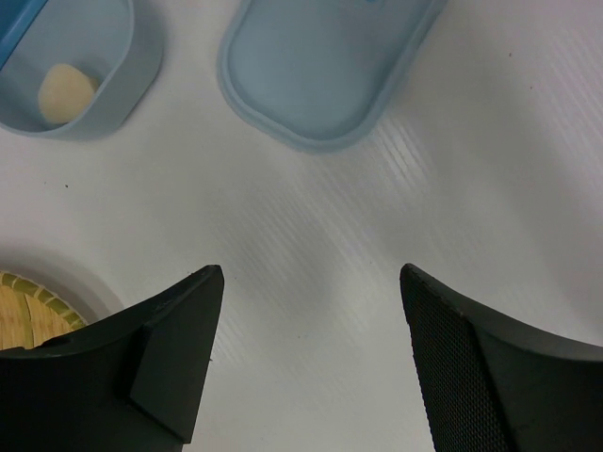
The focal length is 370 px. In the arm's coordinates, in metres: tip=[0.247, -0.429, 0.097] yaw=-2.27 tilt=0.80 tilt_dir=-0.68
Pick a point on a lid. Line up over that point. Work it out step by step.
Lid: at (311, 70)
Going straight down, the gripper lands at: (313, 247)
Error right in the picture ≈ -0.001 m
Error up in the picture ≈ 0.107 m
Picture right, in the arm's axes = (cos(yaw), sin(yaw)) = (cos(-2.27), sin(-2.27)) = (-0.644, -0.765)
Picture up, in the arm's axes = (-sin(yaw), cos(yaw)) = (0.765, -0.644)
Move = error right · picture right + error up · picture up = -0.001 · (-0.644, -0.765) + 0.107 · (0.765, -0.644) = (0.082, -0.068) m
New position = tip + move = (0.247, -0.429) + (0.082, -0.068) = (0.329, -0.497) m
Distance to move = √(0.082² + (-0.068)²) = 0.107 m
Already lined up (within 0.02 m)? 0.107 ≥ 0.02, so no
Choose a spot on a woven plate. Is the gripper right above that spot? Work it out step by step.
Woven plate: at (34, 315)
Going straight down, the gripper lands at: (313, 247)
Error right in the picture ≈ -0.174 m
Error up in the picture ≈ -0.042 m
Picture right, in the arm's axes = (cos(yaw), sin(yaw)) = (cos(-2.27), sin(-2.27)) = (-0.644, -0.765)
Picture up, in the arm's axes = (-sin(yaw), cos(yaw)) = (0.765, -0.644)
Move = error right · picture right + error up · picture up = -0.174 · (-0.644, -0.765) + (-0.042) · (0.765, -0.644) = (0.080, 0.160) m
New position = tip + move = (0.247, -0.429) + (0.080, 0.160) = (0.327, -0.269) m
Distance to move = √(0.080² + 0.160²) = 0.179 m
Lined up (within 0.02 m)? 0.179 ≥ 0.02, so no
